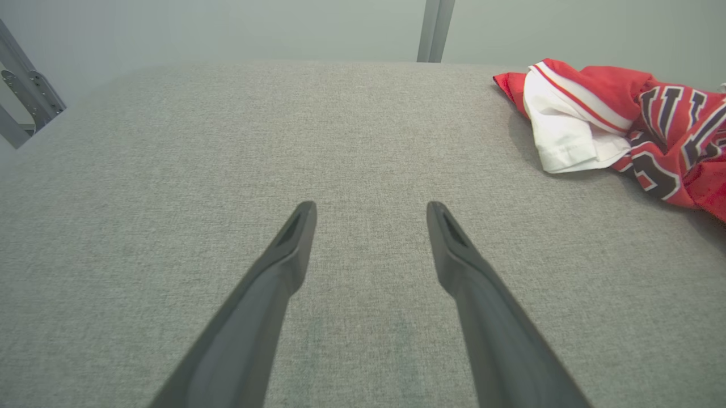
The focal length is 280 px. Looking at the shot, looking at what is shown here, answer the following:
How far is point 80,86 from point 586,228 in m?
1.014

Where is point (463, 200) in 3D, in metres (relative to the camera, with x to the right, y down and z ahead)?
(0.076, 0.001, 0.209)

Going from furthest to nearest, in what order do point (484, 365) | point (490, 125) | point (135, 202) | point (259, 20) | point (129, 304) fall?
point (259, 20) > point (490, 125) > point (135, 202) > point (129, 304) > point (484, 365)

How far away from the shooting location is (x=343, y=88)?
1.055ft

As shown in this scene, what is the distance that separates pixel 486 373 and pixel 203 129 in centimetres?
28.1

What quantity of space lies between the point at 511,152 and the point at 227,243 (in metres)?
0.242

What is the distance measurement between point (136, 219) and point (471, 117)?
301 mm

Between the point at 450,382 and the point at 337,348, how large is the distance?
2.36 inches

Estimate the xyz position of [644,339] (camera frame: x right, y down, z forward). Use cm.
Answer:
(16.6, 8.2, 15.4)

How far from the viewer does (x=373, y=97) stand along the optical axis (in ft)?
1.008

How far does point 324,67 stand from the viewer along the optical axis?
14.37 inches

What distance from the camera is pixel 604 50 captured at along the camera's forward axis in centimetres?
73.2

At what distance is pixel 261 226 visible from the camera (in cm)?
18.8

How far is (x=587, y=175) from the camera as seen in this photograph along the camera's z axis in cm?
23.2

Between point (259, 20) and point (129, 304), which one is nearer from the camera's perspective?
point (129, 304)

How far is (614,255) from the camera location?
7.28 inches

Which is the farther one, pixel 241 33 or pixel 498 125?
pixel 241 33

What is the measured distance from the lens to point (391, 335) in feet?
0.498

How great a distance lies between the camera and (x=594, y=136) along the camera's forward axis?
0.239 m

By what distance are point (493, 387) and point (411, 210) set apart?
0.145 metres

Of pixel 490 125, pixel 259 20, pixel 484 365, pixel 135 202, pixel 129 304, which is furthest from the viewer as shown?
pixel 259 20

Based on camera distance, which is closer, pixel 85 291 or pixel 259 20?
pixel 85 291

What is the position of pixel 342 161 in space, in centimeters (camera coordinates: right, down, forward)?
(-1.6, -3.1, 23.2)
